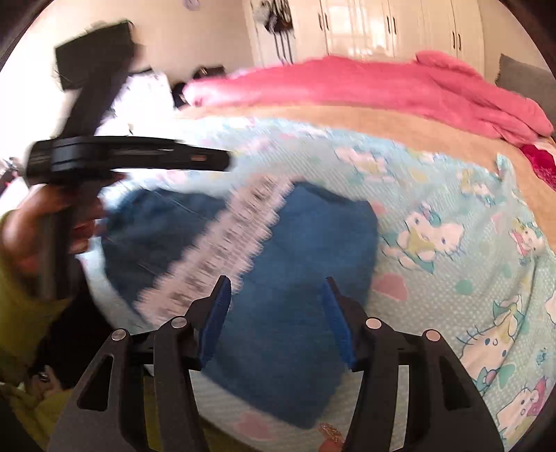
the point at (x=166, y=132) depth from viewpoint - 65.0 cm
depth to the point at (x=433, y=313) - 13.7 cm
distance from the point at (x=313, y=259) to the point at (x=433, y=313) - 12.1 cm
the point at (x=313, y=259) depth (from camera) - 18.0 cm
the point at (x=100, y=276) ↔ the point at (x=276, y=220) distance - 26.5 cm
